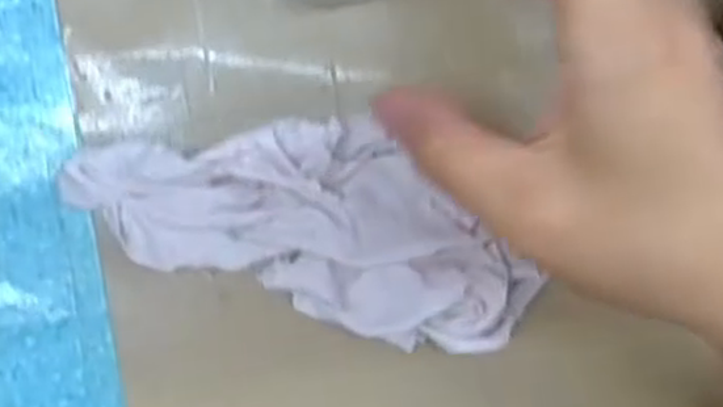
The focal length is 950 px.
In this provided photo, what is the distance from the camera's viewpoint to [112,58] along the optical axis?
1.010 feet

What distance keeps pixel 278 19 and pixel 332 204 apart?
6.5 cm

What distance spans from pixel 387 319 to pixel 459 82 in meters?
0.082

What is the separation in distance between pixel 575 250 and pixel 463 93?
0.096m

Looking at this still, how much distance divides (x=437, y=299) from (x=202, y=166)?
86mm

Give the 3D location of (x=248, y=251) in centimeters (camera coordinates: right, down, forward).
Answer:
(-3.7, 1.6, 31.1)

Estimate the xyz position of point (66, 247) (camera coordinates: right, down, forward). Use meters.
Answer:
(-0.097, 0.014, 0.308)

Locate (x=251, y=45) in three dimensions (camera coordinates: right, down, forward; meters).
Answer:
(-0.037, -0.052, 0.315)

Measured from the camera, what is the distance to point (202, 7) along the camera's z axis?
0.312 metres

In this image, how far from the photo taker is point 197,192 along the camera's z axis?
1.003ft

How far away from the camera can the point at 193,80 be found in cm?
31.2

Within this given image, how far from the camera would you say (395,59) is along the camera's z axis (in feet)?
1.052

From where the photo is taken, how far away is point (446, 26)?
0.319 m

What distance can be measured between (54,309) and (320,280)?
0.289ft

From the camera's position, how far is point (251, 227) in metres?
0.310

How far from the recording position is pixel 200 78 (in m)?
0.312

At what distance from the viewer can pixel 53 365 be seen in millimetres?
308
